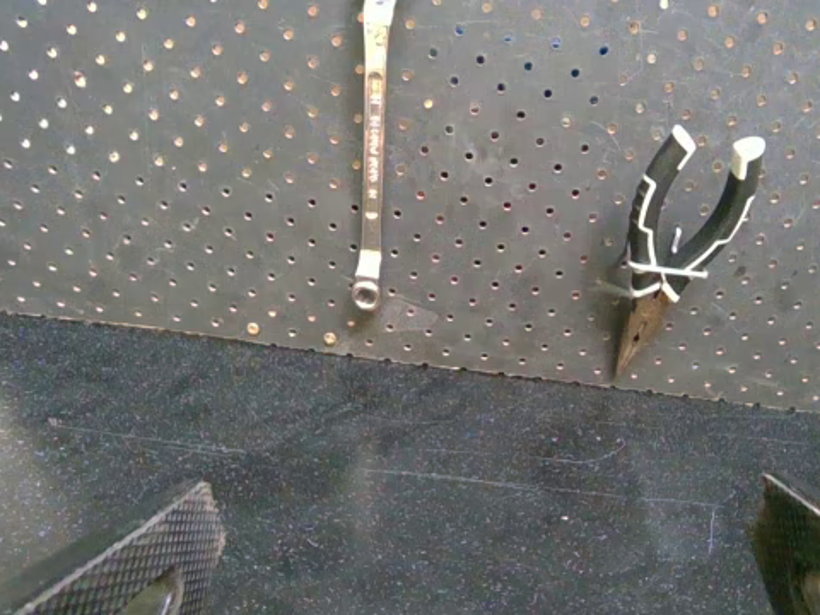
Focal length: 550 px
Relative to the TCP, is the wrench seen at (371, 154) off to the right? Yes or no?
no
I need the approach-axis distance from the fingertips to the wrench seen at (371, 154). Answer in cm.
Around 25.5 centimetres to go.
